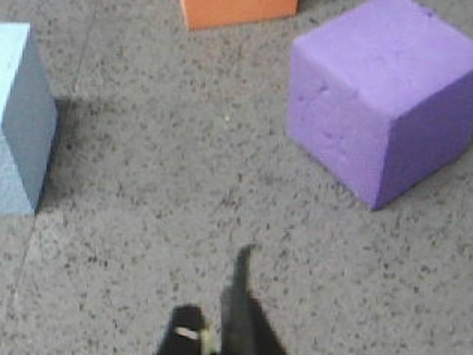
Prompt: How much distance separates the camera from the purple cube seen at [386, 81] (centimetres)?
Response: 28.5cm

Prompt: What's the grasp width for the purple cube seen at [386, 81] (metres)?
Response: 0.086m

